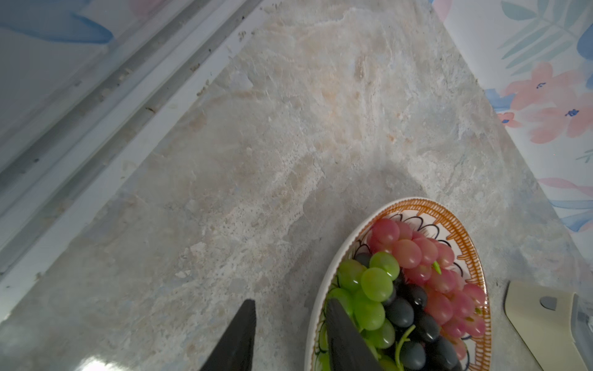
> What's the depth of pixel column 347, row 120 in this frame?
The z-distance from the camera to pixel column 347, row 120 is 18.9cm.
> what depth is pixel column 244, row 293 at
Seen from the camera, pixel column 244, row 293 lies at a depth of 13.9cm.
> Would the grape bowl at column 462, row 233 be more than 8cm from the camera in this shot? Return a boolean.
true
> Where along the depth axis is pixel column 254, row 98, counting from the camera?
The depth at pixel column 254, row 98 is 15.3cm.
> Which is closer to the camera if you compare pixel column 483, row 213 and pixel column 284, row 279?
Between pixel column 483, row 213 and pixel column 284, row 279, the one that comes first in depth is pixel column 284, row 279.
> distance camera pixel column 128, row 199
The distance between the camera and pixel column 128, row 199 comes out to 11.7cm.
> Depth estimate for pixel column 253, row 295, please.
In camera coordinates, pixel column 253, row 295 has a depth of 14.1cm.
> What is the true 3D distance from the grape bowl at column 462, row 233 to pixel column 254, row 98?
Measured point to point, the grape bowl at column 462, row 233 and pixel column 254, row 98 are 21.2cm apart.
